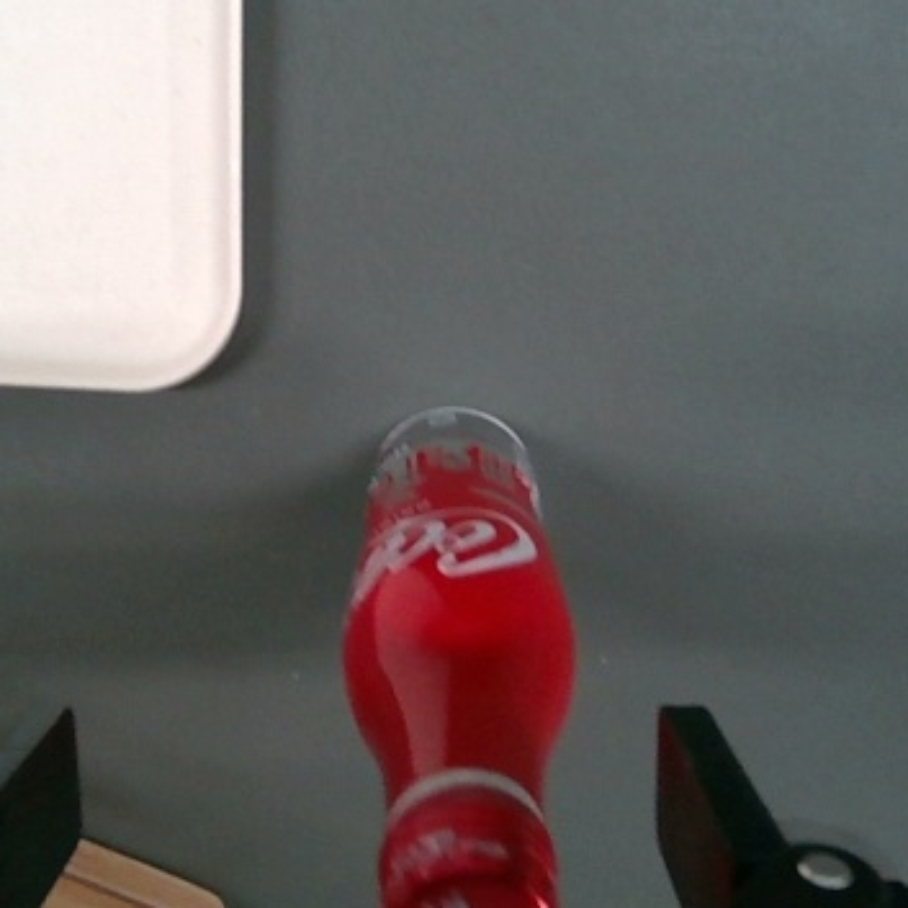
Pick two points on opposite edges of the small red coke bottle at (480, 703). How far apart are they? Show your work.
True size ≈ 4.3 cm
Edge pixels: (351, 703), (567, 703)
Apparent size = 567 - 351 = 216 px
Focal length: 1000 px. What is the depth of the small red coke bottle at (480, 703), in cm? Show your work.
Distance = focal length * true size / apparent size = 1000 * 4.3 / 216 = 19.9 cm
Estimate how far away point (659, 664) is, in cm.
33.3
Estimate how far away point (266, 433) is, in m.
0.311
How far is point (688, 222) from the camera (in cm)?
29.6
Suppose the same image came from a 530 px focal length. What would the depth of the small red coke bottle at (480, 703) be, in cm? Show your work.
Distance = focal length * true size / apparent size = 530 * 4.3 / 216 = 10.6 cm
